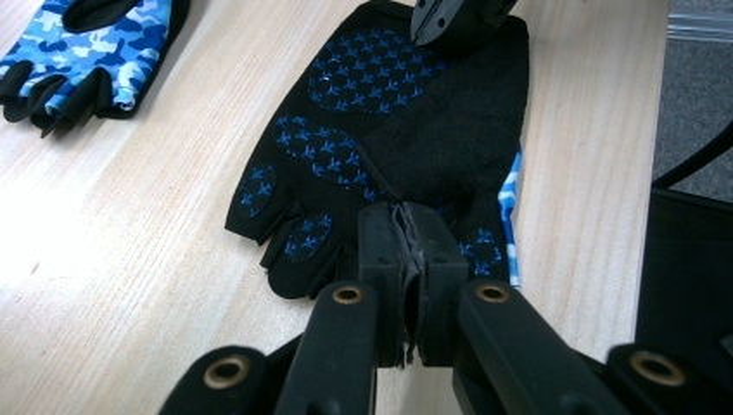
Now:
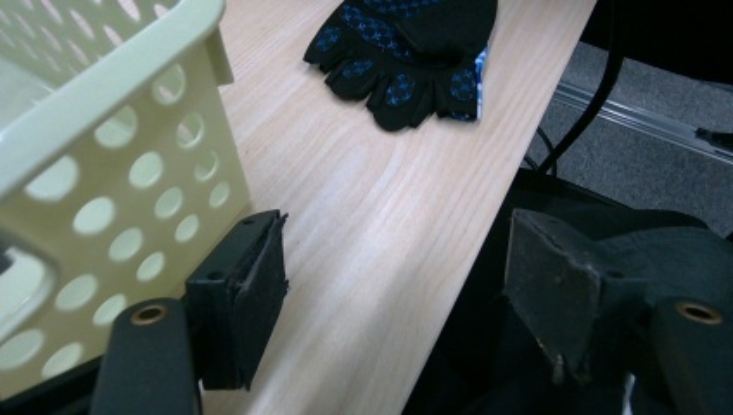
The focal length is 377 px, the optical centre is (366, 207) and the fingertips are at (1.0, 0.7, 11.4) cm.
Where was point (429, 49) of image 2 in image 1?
[413, 193]
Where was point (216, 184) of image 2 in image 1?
out of view
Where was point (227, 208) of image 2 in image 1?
out of view
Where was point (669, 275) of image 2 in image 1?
out of view
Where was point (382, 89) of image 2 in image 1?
[346, 274]
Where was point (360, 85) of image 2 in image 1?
[310, 276]
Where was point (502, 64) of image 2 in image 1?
[543, 167]
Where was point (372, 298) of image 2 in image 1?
out of view
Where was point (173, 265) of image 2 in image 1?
out of view
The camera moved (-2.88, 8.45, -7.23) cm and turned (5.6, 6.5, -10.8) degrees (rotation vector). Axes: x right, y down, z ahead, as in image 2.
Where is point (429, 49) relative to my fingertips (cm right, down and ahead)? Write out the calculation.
In image 1: (413, 193)
Lens distortion: small
Without the rotation = (413, 193) rotated by (-5.6, -6.5, 10.8) degrees = (369, 235)
Parallax in y = 235 - 49 = 186 px
Pixels from centre = 235 - 207 = 28 px
Depth = (focal length * move down - pixels from centre * move ahead) / parallax = (377 * 8.45 - 28 * (-7.23)) / 186 = (3185.65 - (-202.44)) / 186 = 3388.09 / 186 = 18.2 cm
Right of the camera = (x - centre x) * depth / focal length = (429 - 366) * 18.2 / 377 = 3.0 cm
Down from the camera = (y - centre y) * depth / focal length = (49 - 207) * 18.2 / 377 = -7.6 cm
From the fingertips = (right, down, depth) - fingertips = (3.0, -7.6, 18.2) - (1.0, 0.7, 11.4) = (2.0, -8.3, 6.8) cm
Between the fingers? no
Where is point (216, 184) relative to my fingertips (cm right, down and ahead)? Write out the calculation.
In image 1: out of view, so can't triangulate
Depth by eye ~ 11.9 cm
Right of the camera = (x - centre x) * depth / focal length = (216 - 366) * 11.9 / 377 = -4.7 cm
Down from the camera = (y - centre y) * depth / focal length = (184 - 207) * 11.9 / 377 = -0.7 cm
From the fingertips = (right, down, depth) - fingertips = (-4.7, -0.7, 11.9) - (1.0, 0.7, 11.4) = (-5.7, -1.4, 0.5) cm
Between the fingers? no
